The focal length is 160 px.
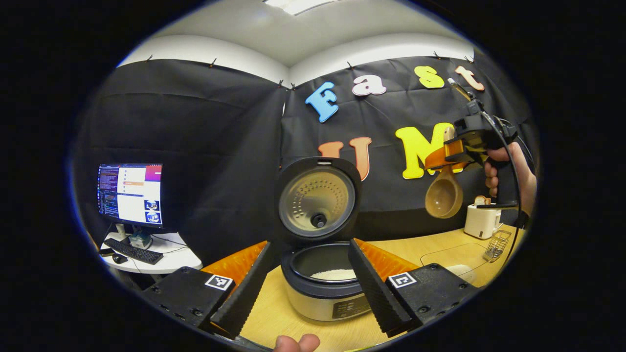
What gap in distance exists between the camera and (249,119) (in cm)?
87.8

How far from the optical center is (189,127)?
591mm

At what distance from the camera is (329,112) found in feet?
2.92

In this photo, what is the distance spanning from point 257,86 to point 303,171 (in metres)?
1.01

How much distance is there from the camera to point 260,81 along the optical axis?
906 millimetres

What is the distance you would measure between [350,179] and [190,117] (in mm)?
859

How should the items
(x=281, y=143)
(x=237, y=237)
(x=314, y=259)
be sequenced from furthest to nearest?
(x=281, y=143) → (x=237, y=237) → (x=314, y=259)

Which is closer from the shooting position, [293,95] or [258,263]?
[258,263]

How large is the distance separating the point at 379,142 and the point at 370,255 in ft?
2.38

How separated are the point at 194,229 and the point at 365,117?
1.17 m

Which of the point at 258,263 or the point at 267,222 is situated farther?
the point at 267,222

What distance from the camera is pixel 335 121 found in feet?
2.85

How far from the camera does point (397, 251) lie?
0.48 metres

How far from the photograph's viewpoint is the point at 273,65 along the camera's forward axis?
145.1cm

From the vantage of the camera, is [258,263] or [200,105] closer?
[258,263]

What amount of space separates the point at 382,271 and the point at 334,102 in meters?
1.00

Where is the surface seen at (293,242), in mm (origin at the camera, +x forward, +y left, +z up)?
(336, 43, -174)

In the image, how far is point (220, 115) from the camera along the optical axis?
0.72 meters

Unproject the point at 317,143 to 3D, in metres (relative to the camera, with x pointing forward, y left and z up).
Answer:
(0.918, -0.032, 0.233)

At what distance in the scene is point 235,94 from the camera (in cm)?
77.3

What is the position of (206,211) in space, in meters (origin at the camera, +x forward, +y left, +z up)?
(0.688, 0.573, -0.214)

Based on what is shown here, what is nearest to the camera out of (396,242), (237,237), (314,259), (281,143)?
(314,259)

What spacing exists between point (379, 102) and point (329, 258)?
857mm
